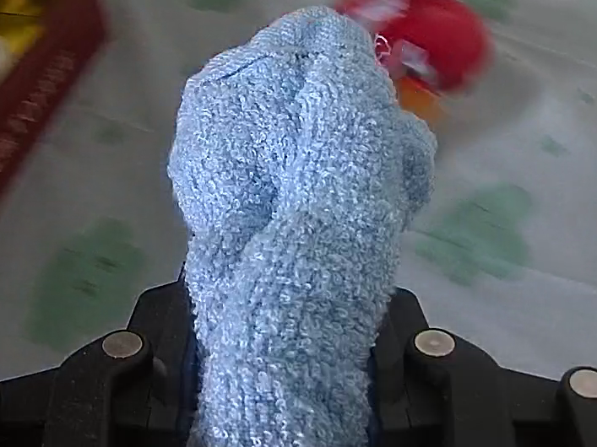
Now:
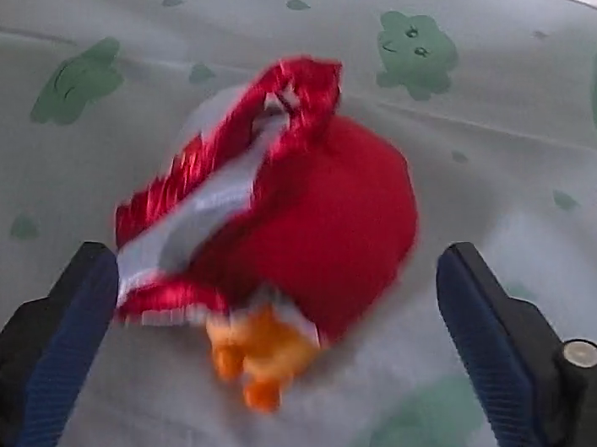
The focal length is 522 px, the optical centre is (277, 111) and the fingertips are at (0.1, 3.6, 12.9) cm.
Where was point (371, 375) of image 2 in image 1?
[449, 176]
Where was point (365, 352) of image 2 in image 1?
[444, 161]
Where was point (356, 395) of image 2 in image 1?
[440, 186]
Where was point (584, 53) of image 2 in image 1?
out of view
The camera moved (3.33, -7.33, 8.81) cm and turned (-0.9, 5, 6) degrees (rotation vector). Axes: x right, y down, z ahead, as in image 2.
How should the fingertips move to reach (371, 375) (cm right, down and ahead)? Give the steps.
In image 1: (449, 176)
Lens distortion: too large to triangulate
Estimated depth: about 16.5 cm
Right of the camera: about 3.3 cm
Down from the camera: about 9.3 cm
Offset = (right, down, depth) - fingertips = (3.3, 9.3, 16.5) - (0.1, 3.6, 12.9) = (3.2, 5.7, 3.6) cm
If I closed now, would that point be between the fingertips? no
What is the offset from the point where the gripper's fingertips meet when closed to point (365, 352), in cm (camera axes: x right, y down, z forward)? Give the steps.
In image 1: (444, 161)
Lens distortion: too large to triangulate
Estimated depth: about 17.2 cm
Right of the camera: about 3.2 cm
Down from the camera: about 8.7 cm
Offset = (right, down, depth) - fingertips = (3.2, 8.7, 17.2) - (0.1, 3.6, 12.9) = (3.1, 5.1, 4.3) cm
If I closed now, would that point be between the fingertips? no
